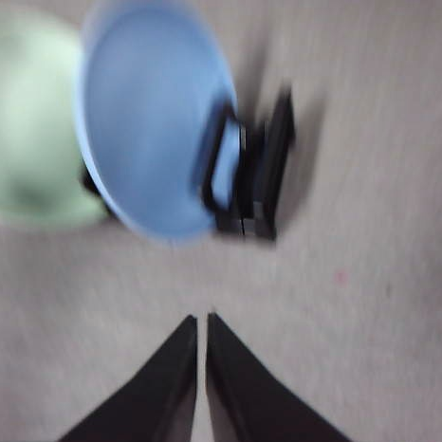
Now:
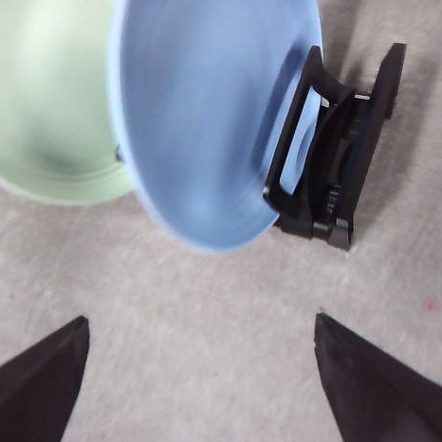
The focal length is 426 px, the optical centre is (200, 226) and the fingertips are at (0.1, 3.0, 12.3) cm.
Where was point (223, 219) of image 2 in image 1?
[169, 216]
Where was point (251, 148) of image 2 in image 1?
[188, 171]
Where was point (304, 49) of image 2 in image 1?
[221, 99]
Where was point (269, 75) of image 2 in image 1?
[197, 120]
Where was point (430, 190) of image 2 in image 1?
[329, 191]
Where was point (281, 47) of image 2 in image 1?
[203, 99]
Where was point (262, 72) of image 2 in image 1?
[191, 120]
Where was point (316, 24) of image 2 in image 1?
[228, 80]
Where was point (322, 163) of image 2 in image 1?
[245, 176]
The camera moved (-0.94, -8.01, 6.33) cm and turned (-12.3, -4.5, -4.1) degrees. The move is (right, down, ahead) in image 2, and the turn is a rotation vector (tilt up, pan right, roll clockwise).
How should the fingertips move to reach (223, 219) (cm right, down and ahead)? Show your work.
Same point in image 1: (169, 216)
Lens distortion: small
With the camera's turn undone = (169, 216) rotated by (12.3, 4.5, 4.1) degrees = (206, 122)
Disparity in y = 122 - 219 = -97 px
Pixels from centre = 122 - 226 = -104 px
Depth = (focal length * move down - pixels from centre * move ahead) / disparity = (426 * (-8.01) - (-104) * 6.33) / (-97) = (-3412.26 - (-658.32)) / (-97) = -2753.94 / (-97) = 28.4 cm
Right of the camera = (x - centre x) * depth / focal length = (223 - 200) * 28.4 / 426 = 1.5 cm
Down from the camera = (y - centre y) * depth / focal length = (219 - 226) * 28.4 / 426 = -0.5 cm
From the fingertips = (right, down, depth) - fingertips = (1.5, -0.5, 28.4) - (0.1, 3.0, 12.3) = (1.4, -3.5, 16.1) cm
Between the fingers? no
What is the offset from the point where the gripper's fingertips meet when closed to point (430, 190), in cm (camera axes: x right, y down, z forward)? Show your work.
Same point in image 1: (329, 191)
Lens distortion: small
With the camera's turn undone = (329, 191) rotated by (12.3, 4.5, 4.1) degrees = (378, 105)
Disparity in y = 105 - 190 = -85 px
Pixels from centre = 105 - 226 = -121 px
Depth = (focal length * move down - pixels from centre * move ahead) / disparity = (426 * (-8.01) - (-121) * 6.33) / (-85) = (-3412.26 - (-765.93)) / (-85) = -2646.33 / (-85) = 31.1 cm
Right of the camera ≈ 16.6 cm
Down from the camera ≈ -2.6 cm
From the fingertips = (right, down, depth) - fingertips = (16.6, -2.6, 31.1) - (0.1, 3.0, 12.3) = (16.5, -5.6, 18.8) cm
Between the fingers? no
